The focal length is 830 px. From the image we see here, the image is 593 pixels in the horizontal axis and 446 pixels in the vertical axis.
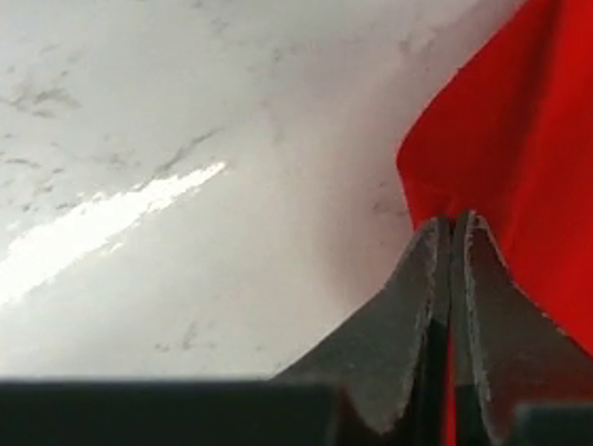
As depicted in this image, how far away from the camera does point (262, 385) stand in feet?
0.120

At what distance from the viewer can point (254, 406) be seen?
35mm

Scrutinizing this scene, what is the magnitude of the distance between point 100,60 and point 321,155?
0.051m

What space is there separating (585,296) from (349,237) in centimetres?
7.6

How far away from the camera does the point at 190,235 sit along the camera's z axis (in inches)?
7.52

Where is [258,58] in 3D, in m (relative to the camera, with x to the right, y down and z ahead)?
(-0.008, -0.035, 0.178)

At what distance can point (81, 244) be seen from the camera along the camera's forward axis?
18.6cm

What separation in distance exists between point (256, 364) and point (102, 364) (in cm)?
3.5

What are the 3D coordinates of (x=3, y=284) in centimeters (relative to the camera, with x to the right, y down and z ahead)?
(-5.9, 1.2, 18.5)

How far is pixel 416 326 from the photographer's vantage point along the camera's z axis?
0.095 m

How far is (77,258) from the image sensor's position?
0.612 feet

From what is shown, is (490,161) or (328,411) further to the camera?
(490,161)

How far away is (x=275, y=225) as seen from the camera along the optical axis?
195 mm

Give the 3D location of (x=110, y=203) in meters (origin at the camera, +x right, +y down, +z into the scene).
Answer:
(-0.038, -0.004, 0.183)

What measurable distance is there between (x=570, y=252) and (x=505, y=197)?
29 millimetres

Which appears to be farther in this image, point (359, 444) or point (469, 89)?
point (469, 89)

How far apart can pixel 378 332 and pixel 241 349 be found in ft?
0.382

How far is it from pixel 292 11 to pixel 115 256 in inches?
2.54

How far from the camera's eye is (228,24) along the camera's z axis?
17.3cm

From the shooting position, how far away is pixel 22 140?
0.570 ft
